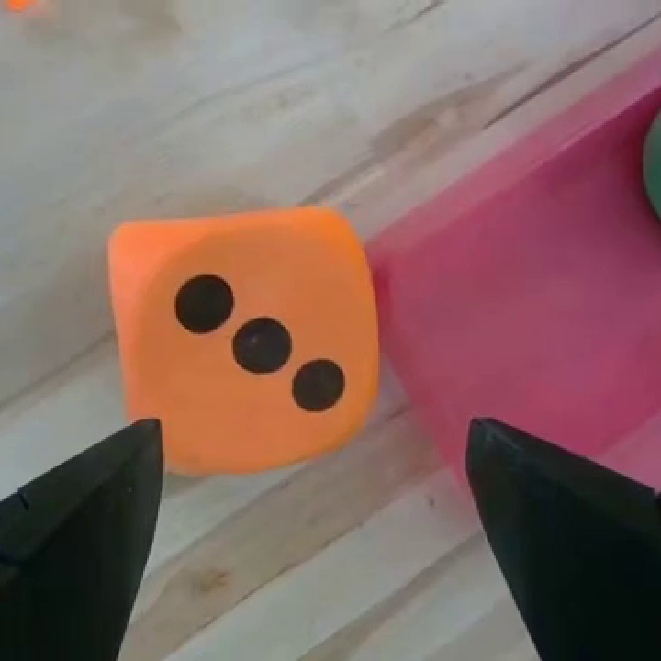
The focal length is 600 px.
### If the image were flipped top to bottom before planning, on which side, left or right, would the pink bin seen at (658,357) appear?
Right

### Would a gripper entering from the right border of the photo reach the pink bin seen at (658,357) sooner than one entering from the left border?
Yes

